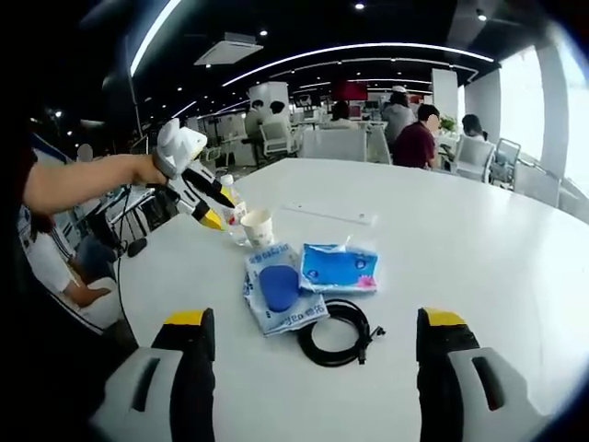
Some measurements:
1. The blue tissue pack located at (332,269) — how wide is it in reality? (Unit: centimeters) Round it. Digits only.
8
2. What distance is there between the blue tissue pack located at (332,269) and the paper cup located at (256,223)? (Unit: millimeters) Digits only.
217
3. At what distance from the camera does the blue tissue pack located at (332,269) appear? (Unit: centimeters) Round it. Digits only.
33
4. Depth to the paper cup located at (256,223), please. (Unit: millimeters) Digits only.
448
